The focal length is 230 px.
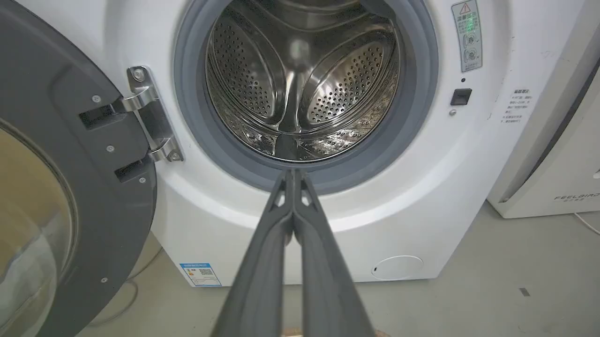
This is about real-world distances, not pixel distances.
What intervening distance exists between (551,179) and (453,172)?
1.644 feet

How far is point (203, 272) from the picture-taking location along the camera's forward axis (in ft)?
1.736

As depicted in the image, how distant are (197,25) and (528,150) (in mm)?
822

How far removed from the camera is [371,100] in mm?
384

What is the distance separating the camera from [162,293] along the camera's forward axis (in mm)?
601

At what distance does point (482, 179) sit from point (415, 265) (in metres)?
0.263

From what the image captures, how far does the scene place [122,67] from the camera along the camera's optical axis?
0.276m

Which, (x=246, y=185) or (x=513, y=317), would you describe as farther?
(x=513, y=317)

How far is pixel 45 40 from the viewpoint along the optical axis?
0.196m

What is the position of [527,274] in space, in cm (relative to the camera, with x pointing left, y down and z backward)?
(-60.7, 29.6, -57.0)

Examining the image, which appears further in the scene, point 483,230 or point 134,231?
point 483,230

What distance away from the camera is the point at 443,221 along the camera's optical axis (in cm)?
41.9

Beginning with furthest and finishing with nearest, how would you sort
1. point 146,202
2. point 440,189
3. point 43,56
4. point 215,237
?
point 215,237 → point 440,189 → point 146,202 → point 43,56

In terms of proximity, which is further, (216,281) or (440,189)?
(216,281)

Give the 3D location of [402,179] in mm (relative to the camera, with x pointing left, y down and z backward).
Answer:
(-179, 30, -388)

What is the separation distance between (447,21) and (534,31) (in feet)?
0.310

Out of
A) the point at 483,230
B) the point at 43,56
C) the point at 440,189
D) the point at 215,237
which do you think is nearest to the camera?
the point at 43,56

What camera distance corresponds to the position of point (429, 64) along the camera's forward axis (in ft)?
0.901

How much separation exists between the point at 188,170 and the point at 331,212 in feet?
0.860

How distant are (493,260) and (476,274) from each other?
7.7 cm

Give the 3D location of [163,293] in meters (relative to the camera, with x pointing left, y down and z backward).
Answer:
(0.355, 0.349, -0.601)

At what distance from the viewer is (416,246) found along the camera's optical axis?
1.542 feet

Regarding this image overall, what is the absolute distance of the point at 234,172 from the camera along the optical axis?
0.377m
